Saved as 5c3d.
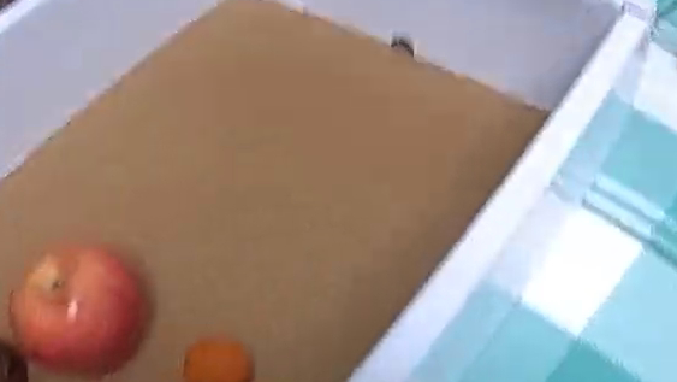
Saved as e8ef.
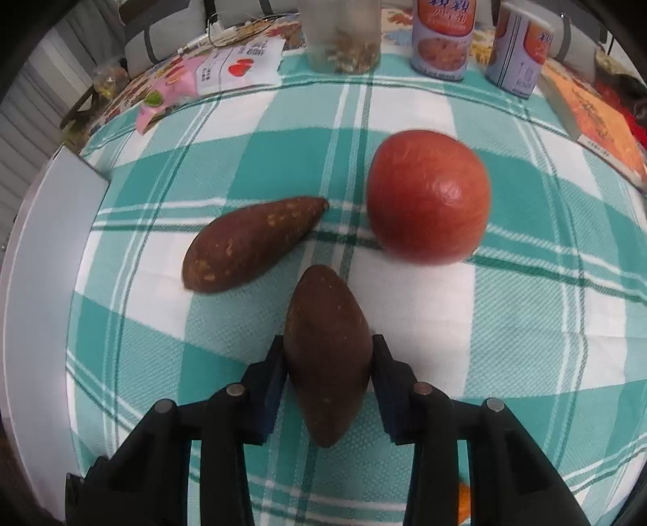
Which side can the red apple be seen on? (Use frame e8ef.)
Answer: right
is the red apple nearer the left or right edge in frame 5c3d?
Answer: left
